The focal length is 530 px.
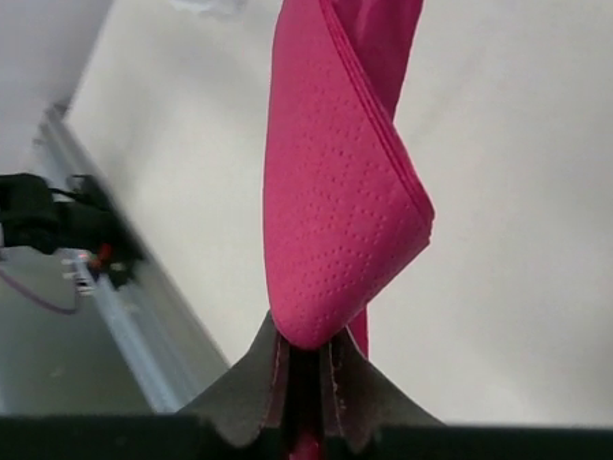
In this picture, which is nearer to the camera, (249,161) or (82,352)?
(249,161)

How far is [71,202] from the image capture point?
704 millimetres

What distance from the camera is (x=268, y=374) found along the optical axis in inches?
3.74

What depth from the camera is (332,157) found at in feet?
0.331

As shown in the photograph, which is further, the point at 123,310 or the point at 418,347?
the point at 123,310

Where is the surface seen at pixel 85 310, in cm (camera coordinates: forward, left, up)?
(76.2, 31.8, -11.6)

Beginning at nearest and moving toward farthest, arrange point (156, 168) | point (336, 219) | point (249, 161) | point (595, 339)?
point (336, 219)
point (595, 339)
point (249, 161)
point (156, 168)

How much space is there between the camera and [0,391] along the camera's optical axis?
0.922 metres

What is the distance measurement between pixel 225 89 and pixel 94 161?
0.293 metres

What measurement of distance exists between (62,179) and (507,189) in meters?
0.710

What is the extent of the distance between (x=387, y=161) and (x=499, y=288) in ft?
1.069

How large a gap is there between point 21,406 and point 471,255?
80.1 cm

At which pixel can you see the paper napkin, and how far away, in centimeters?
(344, 199), 9.9 centimeters

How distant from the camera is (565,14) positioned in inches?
15.18

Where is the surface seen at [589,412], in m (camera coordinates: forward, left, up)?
(0.339, -0.186, -0.120)

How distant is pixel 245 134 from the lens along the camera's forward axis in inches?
23.16

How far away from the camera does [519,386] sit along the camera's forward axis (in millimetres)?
370

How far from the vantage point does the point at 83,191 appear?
30.66 inches
